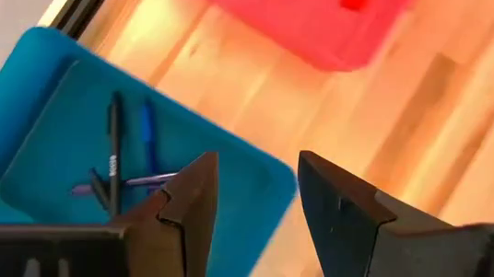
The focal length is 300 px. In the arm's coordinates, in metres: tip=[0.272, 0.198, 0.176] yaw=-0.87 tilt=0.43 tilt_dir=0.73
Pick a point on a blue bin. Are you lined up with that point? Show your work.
Blue bin: at (29, 146)
Spot straight below the gripper: (251, 151)
Error right in the image ≈ -0.220 m
Error up in the image ≈ 0.004 m
Image right, in the arm's axes = (cos(yaw), sin(yaw)) = (cos(-0.87), sin(-0.87)) = (0.645, -0.764)
Image up, in the arm's axes = (-sin(yaw), cos(yaw)) = (0.764, 0.645)
Move = error right × image right + error up × image up = -0.220 × (0.645, -0.764) + 0.004 × (0.764, 0.645) = (-0.139, 0.171) m
New position = tip + move = (0.272, 0.198) + (-0.139, 0.171) = (0.133, 0.369) m
Distance to move = √((-0.139)² + 0.171²) = 0.220 m
Lined up (within 0.02 m)? 0.220 ≥ 0.02, so no
